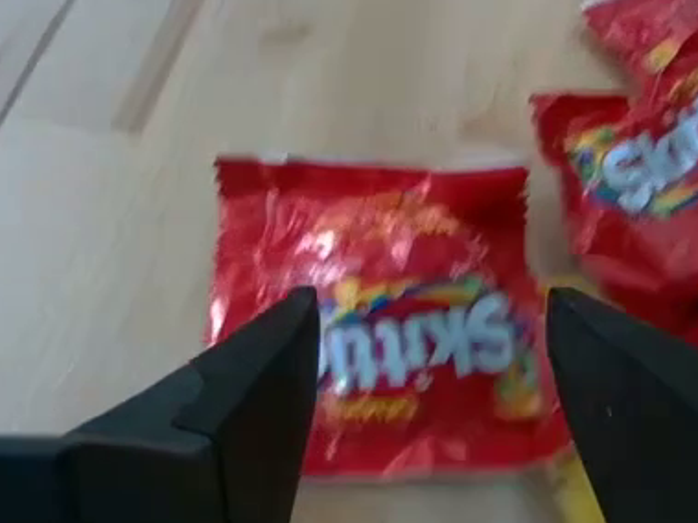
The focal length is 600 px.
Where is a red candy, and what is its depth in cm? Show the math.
Position in the image: (398, 238)
Endpoints: (385, 478), (394, 168)
Apparent size = √((394 − 385)² + (478 − 168)²) = 310 px
Real size ≈ 6.5 cm
Distance = focal length × real size / apparent size = 600 × 6.5 / 310 = 12.6 cm
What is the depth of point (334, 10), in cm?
18.8
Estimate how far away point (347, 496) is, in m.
0.122
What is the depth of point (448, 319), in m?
0.121
